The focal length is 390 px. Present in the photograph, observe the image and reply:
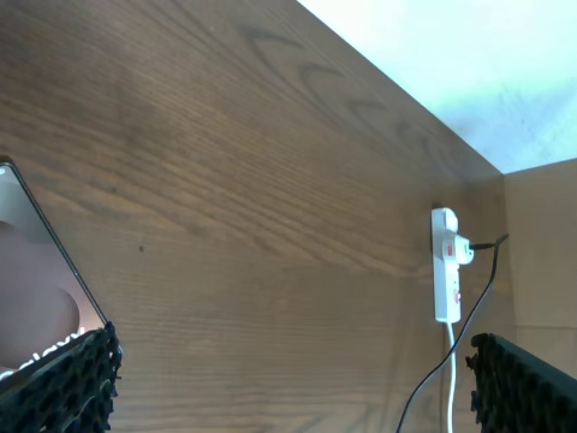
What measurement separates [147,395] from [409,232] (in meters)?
0.48

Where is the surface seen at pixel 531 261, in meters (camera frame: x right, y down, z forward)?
(0.633, 0.117, 0.982)

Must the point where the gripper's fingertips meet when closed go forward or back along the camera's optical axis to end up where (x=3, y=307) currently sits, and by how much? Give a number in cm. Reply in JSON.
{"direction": "forward", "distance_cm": 16.7}

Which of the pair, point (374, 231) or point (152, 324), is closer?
point (152, 324)

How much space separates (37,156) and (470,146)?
903 mm

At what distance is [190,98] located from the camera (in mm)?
396

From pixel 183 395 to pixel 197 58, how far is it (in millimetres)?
327

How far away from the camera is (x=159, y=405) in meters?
0.33

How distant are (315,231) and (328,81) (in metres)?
0.23

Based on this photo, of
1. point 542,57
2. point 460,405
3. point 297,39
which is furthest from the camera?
point 460,405

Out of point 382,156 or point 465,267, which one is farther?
point 465,267

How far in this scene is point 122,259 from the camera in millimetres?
327

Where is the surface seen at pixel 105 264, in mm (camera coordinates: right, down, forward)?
(-146, 38, 318)

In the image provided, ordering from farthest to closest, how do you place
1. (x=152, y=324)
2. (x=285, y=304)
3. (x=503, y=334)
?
(x=503, y=334), (x=285, y=304), (x=152, y=324)

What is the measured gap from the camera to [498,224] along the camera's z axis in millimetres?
989

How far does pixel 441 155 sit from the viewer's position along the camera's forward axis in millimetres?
804

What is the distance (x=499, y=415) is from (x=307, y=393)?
0.39m

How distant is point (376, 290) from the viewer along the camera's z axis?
569 millimetres

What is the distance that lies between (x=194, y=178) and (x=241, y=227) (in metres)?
0.07

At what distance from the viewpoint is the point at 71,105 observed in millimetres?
318

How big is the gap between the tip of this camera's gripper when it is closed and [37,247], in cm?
25.6

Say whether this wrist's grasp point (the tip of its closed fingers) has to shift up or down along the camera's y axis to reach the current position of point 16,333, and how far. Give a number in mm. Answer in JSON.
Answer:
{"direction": "down", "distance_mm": 44}

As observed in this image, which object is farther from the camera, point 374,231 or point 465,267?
point 465,267

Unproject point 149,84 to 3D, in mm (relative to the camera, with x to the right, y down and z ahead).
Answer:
(-129, -122, 368)

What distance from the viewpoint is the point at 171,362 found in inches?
13.47

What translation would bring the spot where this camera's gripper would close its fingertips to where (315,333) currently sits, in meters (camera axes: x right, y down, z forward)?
(0.029, 0.107, 0.373)

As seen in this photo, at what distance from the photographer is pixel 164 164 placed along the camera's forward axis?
1.200ft
